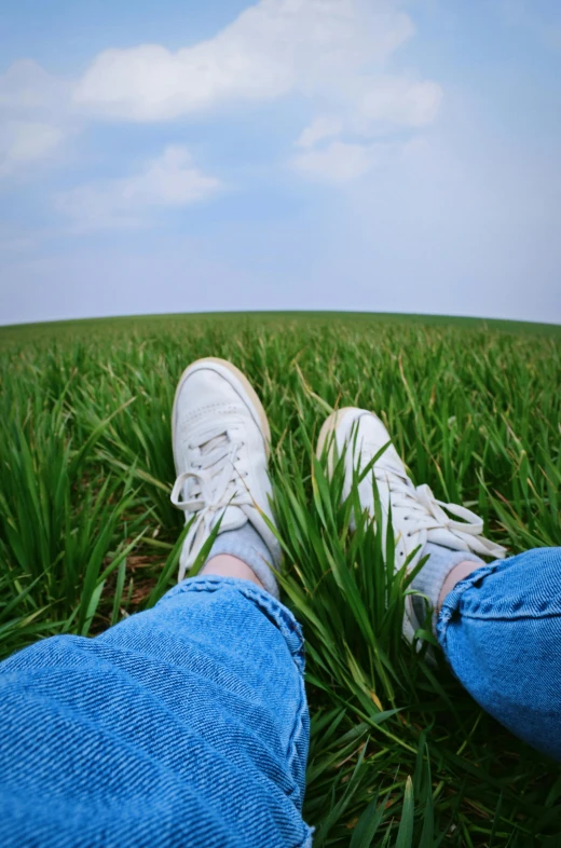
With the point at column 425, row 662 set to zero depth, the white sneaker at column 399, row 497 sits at 14.0 centimetres.
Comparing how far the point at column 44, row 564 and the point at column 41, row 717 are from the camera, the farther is the point at column 44, row 564.
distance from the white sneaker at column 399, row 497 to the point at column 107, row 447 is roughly 39.8 centimetres
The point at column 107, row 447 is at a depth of 80.2 centimetres.
